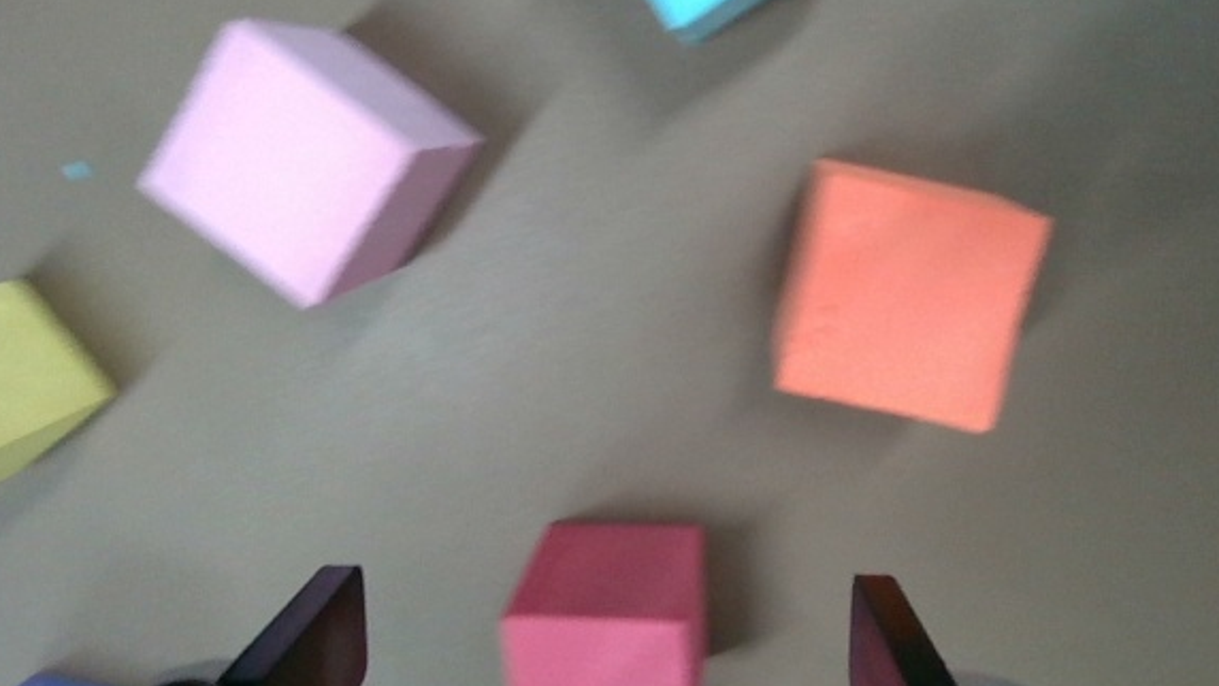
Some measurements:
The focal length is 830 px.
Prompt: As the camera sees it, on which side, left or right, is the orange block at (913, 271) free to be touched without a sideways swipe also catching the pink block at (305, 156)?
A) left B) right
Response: B

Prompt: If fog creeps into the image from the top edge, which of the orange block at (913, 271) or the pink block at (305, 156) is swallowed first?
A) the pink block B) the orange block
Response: A

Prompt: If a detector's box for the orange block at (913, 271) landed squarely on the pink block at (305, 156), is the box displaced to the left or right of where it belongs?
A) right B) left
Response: B

